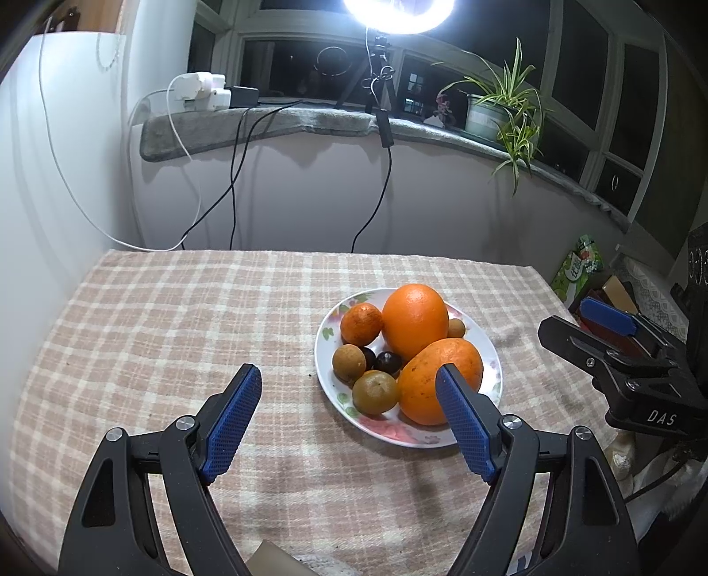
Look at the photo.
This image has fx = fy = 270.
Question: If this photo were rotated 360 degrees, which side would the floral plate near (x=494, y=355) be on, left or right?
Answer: right

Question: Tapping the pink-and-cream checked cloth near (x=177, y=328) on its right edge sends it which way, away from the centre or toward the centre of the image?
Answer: away from the centre

